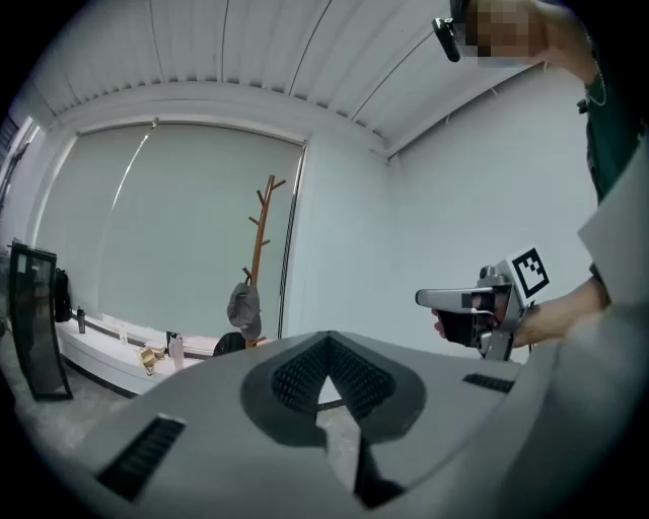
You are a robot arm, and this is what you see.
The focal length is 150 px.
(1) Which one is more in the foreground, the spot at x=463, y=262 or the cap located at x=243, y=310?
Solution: the cap located at x=243, y=310
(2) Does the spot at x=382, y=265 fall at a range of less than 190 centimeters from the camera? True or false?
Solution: true
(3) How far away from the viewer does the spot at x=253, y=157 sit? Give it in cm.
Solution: roughly 112.6 centimeters
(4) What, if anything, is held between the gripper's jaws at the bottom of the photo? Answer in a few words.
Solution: Nothing
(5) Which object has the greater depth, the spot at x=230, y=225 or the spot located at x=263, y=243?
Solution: the spot at x=230, y=225
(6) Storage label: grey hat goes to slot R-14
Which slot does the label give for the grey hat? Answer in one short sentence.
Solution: The label gives slot R-14 for the grey hat.
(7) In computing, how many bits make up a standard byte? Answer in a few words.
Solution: Eight bits
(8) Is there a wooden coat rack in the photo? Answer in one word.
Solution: Yes
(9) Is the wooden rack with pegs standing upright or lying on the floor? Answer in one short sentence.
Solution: The wooden rack is standing upright.
